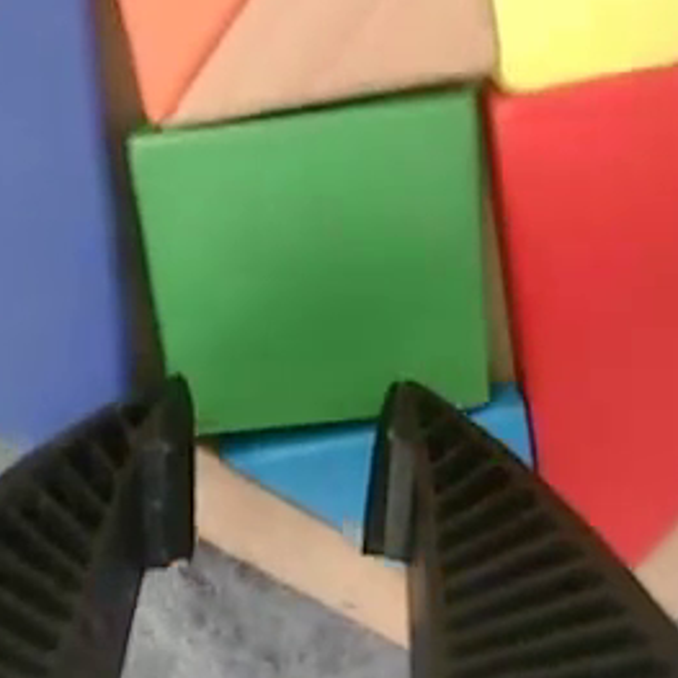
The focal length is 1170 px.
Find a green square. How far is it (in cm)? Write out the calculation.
Position in the image: (315, 238)
Edge pixels: (154, 286), (484, 245)
Size in pixels = √((484 - 154)² + (286 - 245)²) = 333 px
Physical size ≈ 3.6 cm
Distance from the camera = focal length × physical size / size in pixels = 1170 × 3.6 / 333 = 12.6 cm
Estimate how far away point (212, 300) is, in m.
0.127
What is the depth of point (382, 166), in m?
0.121
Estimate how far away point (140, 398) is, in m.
0.121
